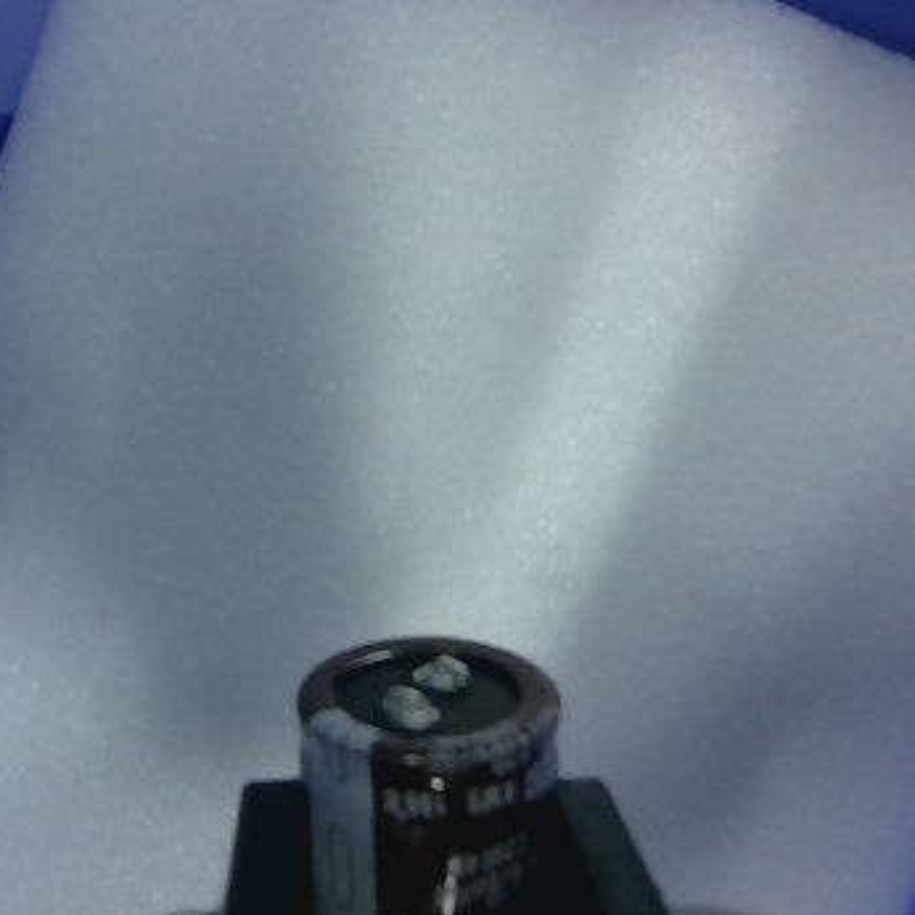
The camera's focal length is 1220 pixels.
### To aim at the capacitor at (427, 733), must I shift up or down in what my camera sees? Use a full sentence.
In the camera picture, the vertical way to aim at the capacitor is up.

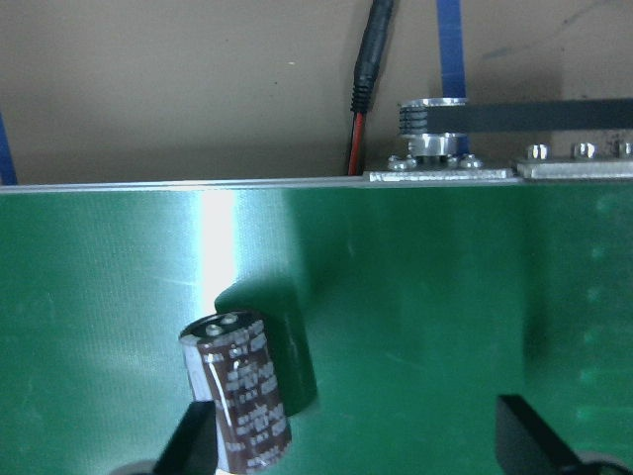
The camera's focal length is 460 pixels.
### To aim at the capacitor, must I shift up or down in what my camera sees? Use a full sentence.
In the camera picture, the vertical way to aim at the capacitor is up.

